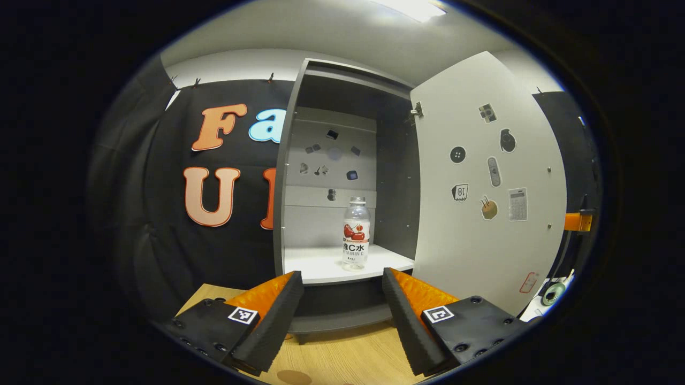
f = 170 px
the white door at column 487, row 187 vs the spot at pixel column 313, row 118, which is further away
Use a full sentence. Of the white door at column 487, row 187 and the spot at pixel column 313, row 118, the more distant from the viewpoint is the spot at pixel column 313, row 118.
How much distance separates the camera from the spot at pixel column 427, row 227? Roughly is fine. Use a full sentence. In camera coordinates, the spot at pixel column 427, row 227 has a depth of 38 centimeters.
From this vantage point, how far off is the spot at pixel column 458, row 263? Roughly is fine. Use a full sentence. The distance between the lens and the spot at pixel column 458, row 263 is 27 centimeters.
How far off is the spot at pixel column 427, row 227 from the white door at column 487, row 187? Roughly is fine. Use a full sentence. A straight line from the white door at column 487, row 187 to the spot at pixel column 427, row 227 would be 19 centimeters long.
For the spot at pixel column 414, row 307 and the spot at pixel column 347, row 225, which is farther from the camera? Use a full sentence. Measured from the camera, the farther of the spot at pixel column 414, row 307 and the spot at pixel column 347, row 225 is the spot at pixel column 347, row 225.
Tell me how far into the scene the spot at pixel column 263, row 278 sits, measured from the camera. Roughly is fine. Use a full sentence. Measured from the camera, the spot at pixel column 263, row 278 is 69 centimeters away.
